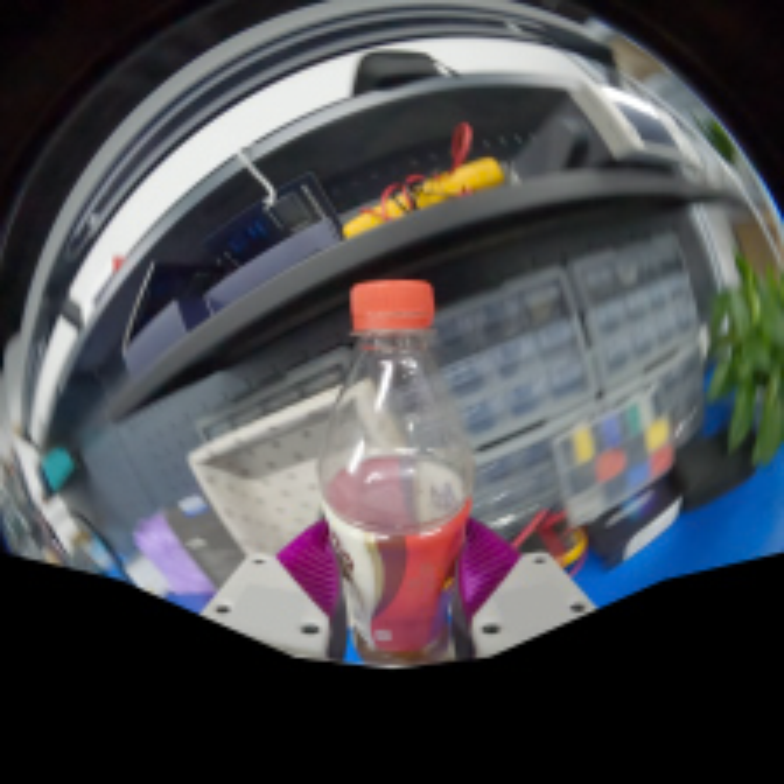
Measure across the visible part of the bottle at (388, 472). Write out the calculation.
Actual size ≈ 5.0 cm
Edges: (320, 472), (470, 472)
Size in the image = 470 - 320 = 150 px
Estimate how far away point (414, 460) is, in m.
0.089
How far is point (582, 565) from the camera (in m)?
0.313
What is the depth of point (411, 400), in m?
0.093
